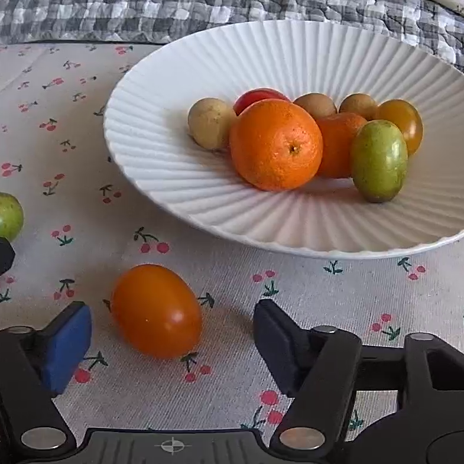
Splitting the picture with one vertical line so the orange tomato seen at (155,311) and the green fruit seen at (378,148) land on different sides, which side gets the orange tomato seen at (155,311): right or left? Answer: Left
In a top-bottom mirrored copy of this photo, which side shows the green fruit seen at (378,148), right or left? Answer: Right
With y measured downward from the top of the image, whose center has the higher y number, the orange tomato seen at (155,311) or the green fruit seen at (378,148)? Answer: The orange tomato
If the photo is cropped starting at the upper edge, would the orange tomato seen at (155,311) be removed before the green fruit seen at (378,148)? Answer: No
